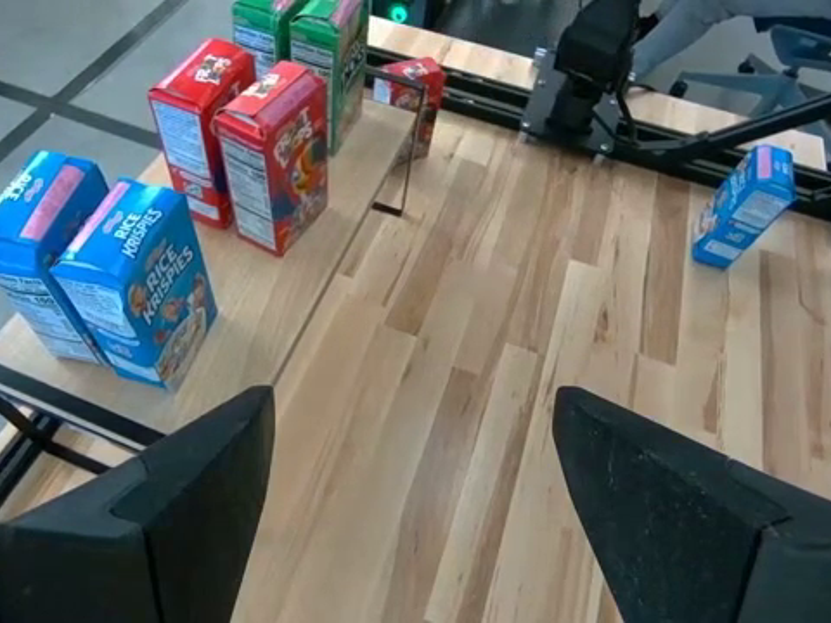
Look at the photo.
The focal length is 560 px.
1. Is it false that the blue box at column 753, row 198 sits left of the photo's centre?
Yes.
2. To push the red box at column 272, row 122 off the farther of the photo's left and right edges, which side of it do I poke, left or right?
Left.
